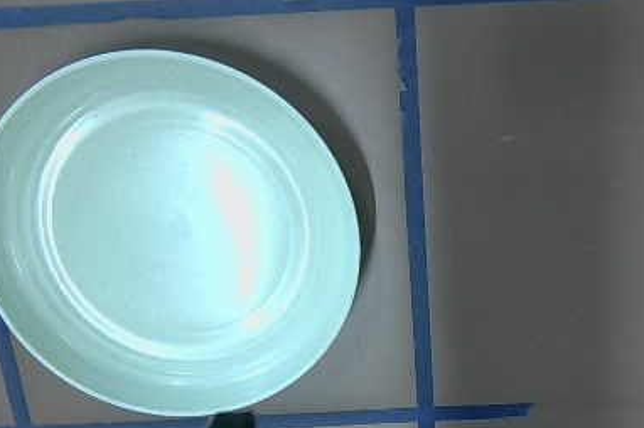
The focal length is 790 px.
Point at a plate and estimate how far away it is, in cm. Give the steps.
Location: (169, 248)
Edges: (165, 51), (165, 413)
Size in the image = 413 - 51 = 362 px
Real size ≈ 19.7 cm
Distance from the camera = focal length * real size / size in the image = 790 * 19.7 / 362 = 43.0 cm
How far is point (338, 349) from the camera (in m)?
0.449
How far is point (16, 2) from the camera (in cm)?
38.6
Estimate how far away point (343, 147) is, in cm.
41.1
